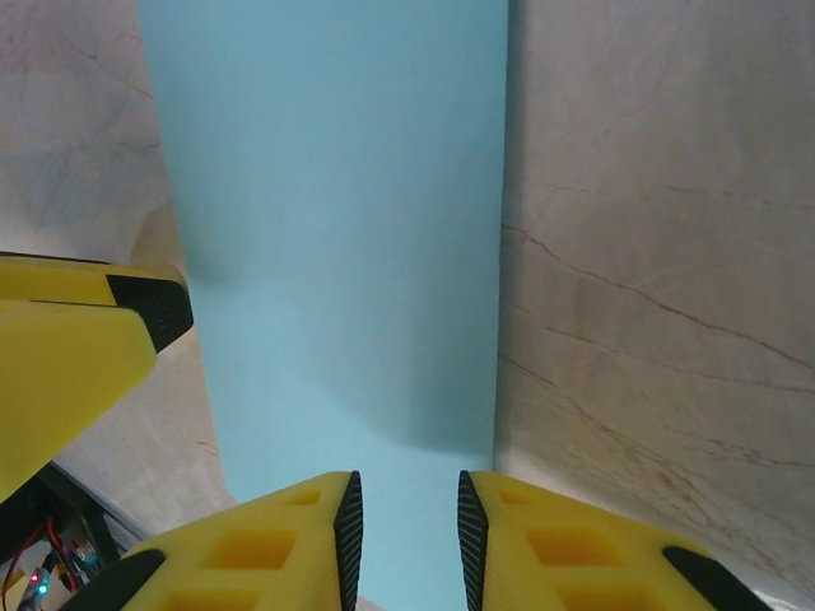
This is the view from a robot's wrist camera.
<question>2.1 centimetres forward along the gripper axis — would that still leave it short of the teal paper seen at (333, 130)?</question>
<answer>Yes</answer>
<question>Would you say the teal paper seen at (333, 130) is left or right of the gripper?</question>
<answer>The answer is left.</answer>
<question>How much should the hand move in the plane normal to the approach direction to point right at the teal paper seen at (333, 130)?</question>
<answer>It's 1.5 centimetres to the left and 6.0 centimetres up in the gripper's frame.</answer>
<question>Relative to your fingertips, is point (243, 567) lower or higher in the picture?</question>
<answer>Point (243, 567) is lower in the picture.</answer>
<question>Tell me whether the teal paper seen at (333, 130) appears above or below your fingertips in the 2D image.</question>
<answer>The teal paper seen at (333, 130) appears above the fingertips in the 2D image.</answer>
